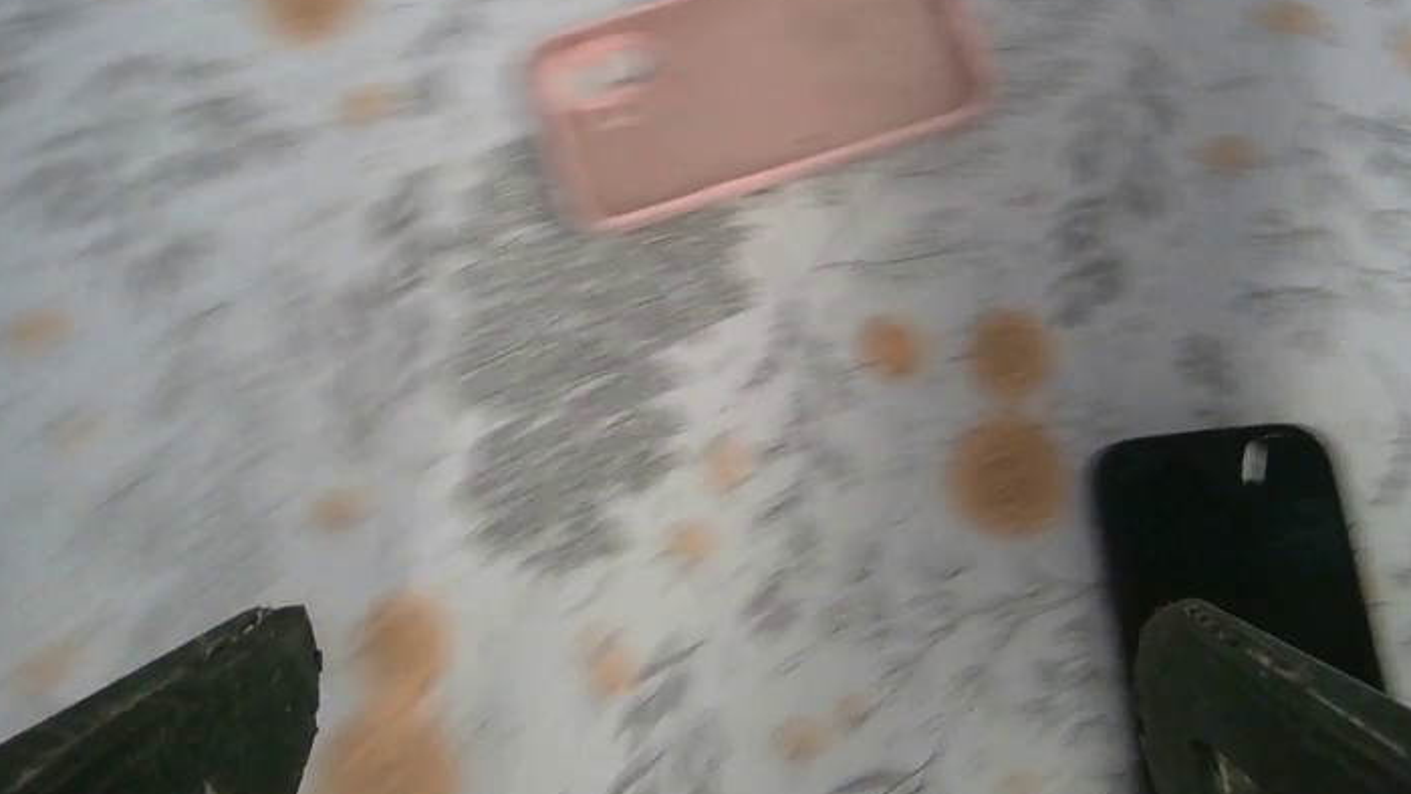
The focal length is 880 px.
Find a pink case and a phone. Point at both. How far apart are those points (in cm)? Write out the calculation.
Pink case: pixel (801, 63), depth: about 30.8 cm
Phone: pixel (1216, 500), depth: about 27.2 cm
Offset in the image plane: about 19.5 cm
Depth offset = 30.8 - 27.2 = 3.6 cm
Total distance = sqrt(offset in the image plane^2 + depth offset^2) = sqrt(19.5^2 + 3.6^2) = 19.8 cm
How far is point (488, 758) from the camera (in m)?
0.27
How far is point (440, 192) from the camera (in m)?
0.31
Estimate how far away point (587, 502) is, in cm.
28.6
